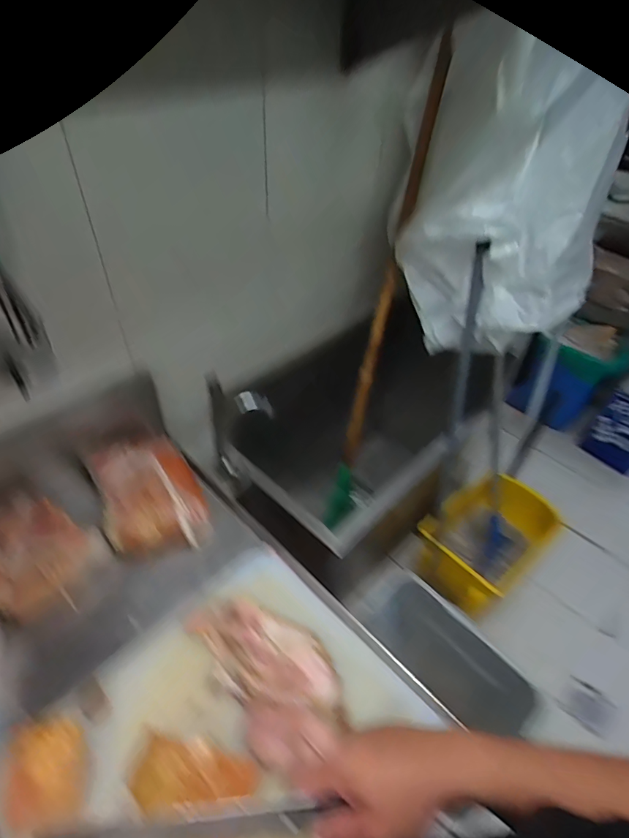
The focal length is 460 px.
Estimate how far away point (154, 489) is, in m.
0.69
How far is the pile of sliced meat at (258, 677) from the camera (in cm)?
54.9
